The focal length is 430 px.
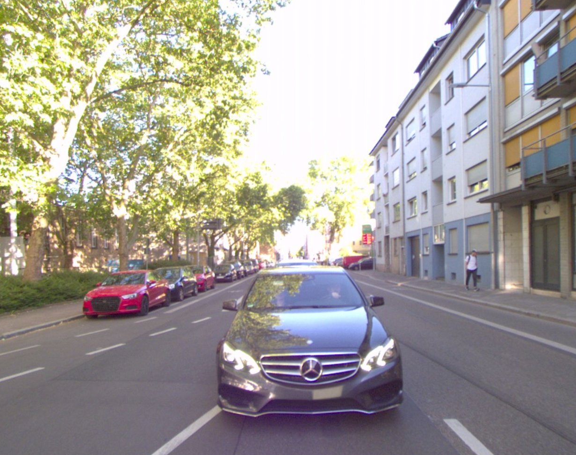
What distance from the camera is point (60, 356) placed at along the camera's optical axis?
802cm

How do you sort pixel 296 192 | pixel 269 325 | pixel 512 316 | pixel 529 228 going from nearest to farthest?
pixel 269 325, pixel 512 316, pixel 529 228, pixel 296 192

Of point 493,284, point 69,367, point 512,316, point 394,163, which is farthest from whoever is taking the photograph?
point 394,163

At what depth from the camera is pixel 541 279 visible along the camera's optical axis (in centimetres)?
1501

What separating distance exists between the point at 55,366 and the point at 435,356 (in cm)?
651

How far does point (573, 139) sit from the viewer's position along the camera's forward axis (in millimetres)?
11121

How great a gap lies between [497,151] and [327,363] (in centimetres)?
1734

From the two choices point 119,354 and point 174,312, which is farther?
point 174,312

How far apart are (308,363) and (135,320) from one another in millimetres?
10439

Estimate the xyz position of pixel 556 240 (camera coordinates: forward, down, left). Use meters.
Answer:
(14.19, 0.46, -8.95)

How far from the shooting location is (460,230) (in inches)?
872

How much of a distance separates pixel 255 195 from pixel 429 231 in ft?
44.0

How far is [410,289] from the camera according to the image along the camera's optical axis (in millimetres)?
22275

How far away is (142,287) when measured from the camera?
13.7m

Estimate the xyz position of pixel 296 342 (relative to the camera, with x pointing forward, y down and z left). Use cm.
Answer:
(405, 112, -8)

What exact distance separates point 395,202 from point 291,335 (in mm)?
33609

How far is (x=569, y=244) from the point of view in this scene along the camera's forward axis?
1338 centimetres

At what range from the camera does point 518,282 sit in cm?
1725

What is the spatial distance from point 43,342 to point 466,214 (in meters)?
18.9

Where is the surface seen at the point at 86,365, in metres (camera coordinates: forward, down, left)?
(7.09, 2.37, 3.44)

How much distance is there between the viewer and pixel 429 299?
16.8m

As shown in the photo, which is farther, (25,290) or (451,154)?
(451,154)
